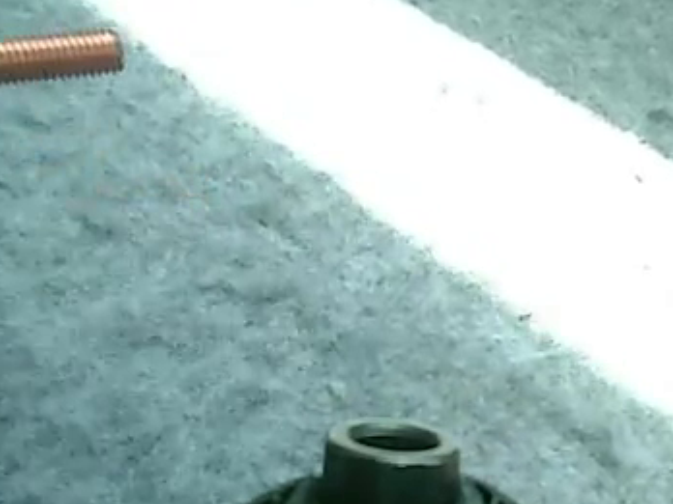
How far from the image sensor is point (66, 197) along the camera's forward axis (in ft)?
0.86

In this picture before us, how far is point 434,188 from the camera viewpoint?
27.2 centimetres

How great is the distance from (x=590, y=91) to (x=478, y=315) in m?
0.10

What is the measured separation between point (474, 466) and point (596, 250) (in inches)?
3.28

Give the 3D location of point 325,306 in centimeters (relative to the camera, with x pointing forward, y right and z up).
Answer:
(24.5, -0.3, -1.5)

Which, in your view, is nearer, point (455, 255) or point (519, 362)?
point (519, 362)

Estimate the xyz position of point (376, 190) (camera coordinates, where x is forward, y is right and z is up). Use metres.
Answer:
(0.270, 0.012, 0.019)

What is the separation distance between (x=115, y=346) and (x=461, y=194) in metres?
0.11

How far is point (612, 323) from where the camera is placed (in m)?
0.25

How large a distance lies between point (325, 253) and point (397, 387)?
0.05 metres

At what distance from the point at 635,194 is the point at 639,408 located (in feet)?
0.25

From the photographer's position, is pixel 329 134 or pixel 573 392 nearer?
pixel 573 392

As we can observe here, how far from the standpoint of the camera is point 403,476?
11.7 cm

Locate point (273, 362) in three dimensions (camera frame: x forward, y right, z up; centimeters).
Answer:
(23.4, -1.7, -2.9)

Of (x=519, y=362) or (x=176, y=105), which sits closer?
(x=519, y=362)

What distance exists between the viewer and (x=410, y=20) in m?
0.32

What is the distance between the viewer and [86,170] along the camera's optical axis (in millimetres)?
268

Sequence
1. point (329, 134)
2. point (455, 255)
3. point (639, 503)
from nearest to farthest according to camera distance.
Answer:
point (639, 503), point (455, 255), point (329, 134)

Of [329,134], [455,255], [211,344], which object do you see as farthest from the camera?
[329,134]

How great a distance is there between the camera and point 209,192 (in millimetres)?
266

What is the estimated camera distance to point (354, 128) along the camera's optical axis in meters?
0.28

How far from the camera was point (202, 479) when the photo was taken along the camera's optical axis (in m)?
0.21
